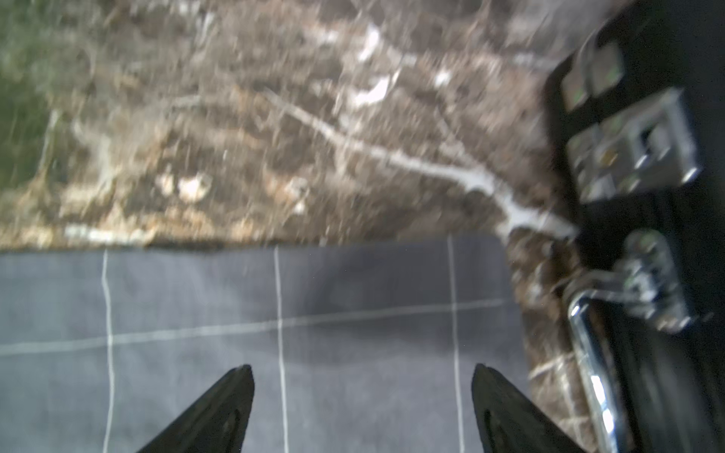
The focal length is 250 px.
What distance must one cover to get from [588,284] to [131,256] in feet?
0.735

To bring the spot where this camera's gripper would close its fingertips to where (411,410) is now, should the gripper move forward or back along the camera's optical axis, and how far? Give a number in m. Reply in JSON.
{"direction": "forward", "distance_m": 0.033}

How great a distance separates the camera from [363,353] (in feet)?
0.429

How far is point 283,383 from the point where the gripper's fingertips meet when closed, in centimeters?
5.7

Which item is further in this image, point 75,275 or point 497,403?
point 75,275

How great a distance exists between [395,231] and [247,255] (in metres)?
0.080

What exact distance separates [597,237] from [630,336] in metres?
0.040

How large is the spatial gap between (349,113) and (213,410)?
13.2 cm

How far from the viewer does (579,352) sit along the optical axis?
12.4 centimetres

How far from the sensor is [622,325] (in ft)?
0.360

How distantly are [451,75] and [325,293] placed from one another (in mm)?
130

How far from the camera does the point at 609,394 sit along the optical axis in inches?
4.69

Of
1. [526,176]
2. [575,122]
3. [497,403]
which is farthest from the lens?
[526,176]

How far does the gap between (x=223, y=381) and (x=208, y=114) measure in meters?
0.127

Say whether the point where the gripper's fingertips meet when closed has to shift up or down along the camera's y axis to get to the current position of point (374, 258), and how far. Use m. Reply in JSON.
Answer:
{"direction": "up", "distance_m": 0.037}

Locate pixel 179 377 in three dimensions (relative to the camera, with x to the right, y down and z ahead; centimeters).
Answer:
(-9.3, 7.1, 13.1)

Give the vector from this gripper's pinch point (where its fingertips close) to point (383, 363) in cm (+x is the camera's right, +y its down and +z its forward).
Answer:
(1.2, 1.3, 3.5)

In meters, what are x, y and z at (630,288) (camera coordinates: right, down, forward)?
(0.102, 0.020, 0.095)

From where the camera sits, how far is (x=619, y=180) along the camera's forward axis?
96 millimetres

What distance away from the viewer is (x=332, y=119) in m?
0.139

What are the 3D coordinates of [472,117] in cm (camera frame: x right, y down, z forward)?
(6.2, -5.7, 13.8)

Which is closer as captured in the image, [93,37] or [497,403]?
[497,403]

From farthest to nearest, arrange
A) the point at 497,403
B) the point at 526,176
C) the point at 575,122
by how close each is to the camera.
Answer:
1. the point at 526,176
2. the point at 575,122
3. the point at 497,403

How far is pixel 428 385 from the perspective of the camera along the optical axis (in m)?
0.129

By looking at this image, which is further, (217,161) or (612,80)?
(217,161)

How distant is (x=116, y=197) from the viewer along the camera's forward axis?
0.138 m

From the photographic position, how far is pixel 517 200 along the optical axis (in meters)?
0.135
